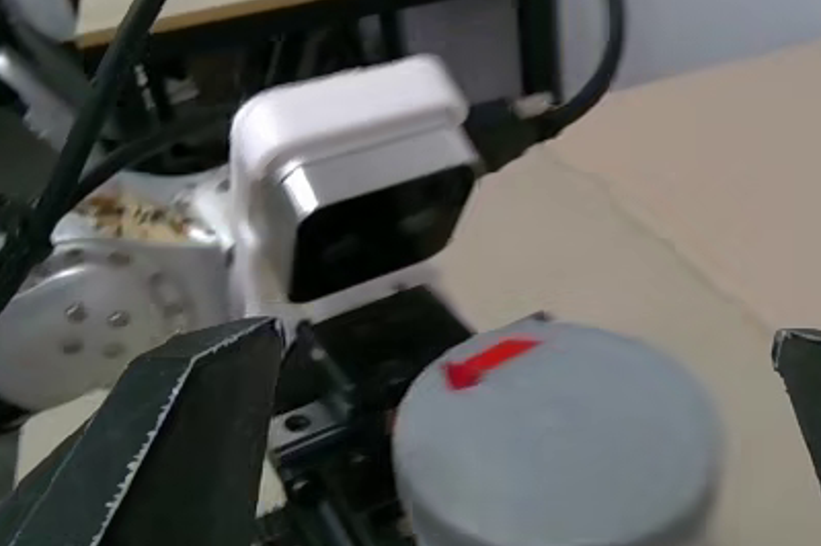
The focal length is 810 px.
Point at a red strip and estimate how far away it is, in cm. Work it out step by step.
Location: (466, 374)
Edges: (447, 381), (538, 342)
Size in pixels = sqrt((538 - 447)**2 + (381 - 342)**2) = 99 px
True size ~ 1.7 cm
Depth = focal length * true size / size in pixels = 810 * 1.7 / 99 = 13.9 cm
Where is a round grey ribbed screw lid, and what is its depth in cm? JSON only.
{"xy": [557, 460], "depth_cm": 11.8}
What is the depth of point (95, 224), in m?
0.23
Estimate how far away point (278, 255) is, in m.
0.17
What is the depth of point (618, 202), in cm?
56.6
